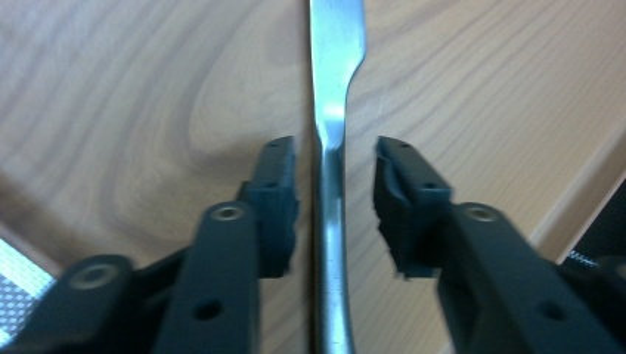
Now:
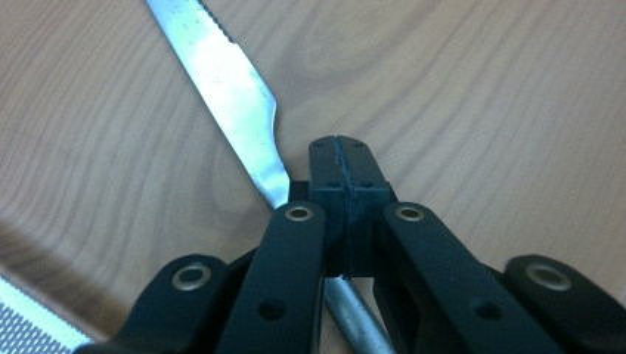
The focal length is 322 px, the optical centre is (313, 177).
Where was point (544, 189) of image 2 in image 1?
[469, 199]
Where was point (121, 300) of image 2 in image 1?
[60, 219]
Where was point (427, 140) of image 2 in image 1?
[398, 134]
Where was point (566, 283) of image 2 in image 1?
on the gripper
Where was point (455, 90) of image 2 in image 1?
[433, 96]
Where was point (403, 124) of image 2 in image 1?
[384, 113]
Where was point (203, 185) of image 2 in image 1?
[179, 117]
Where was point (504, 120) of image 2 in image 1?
[460, 134]
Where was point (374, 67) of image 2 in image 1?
[374, 49]
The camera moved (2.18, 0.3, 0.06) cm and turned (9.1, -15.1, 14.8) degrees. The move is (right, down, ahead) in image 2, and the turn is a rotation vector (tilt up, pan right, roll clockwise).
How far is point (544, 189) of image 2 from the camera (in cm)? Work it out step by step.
Match in image 1: (469, 199)
Lens distortion: small
Corrected for the turn = (469, 199) rotated by (-9.1, 15.1, -14.8) degrees = (603, 198)
Parallax in x = 603 - 544 = 59 px
Pixels from centre = 603 - 313 = 290 px
Depth = (focal length · move right - pixels from centre · move ahead) / parallax = (322 · 2.18 - 290 · 0.06) / 59 = (701.96 - 17.4) / 59 = 684.56 / 59 = 11.6 cm
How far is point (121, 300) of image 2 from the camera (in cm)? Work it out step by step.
Match in image 1: (60, 219)
Lens distortion: small
Corrected for the turn = (60, 219) rotated by (-9.1, 15.1, -14.8) degrees = (190, 310)
Parallax in x = 190 - 121 = 69 px
Pixels from centre = 190 - 313 = -123 px
Depth = (focal length · move right - pixels from centre · move ahead) / parallax = (322 · 2.18 - (-123) · 0.06) / 69 = (701.96 - (-7.38)) / 69 = 709.34 / 69 = 10.3 cm
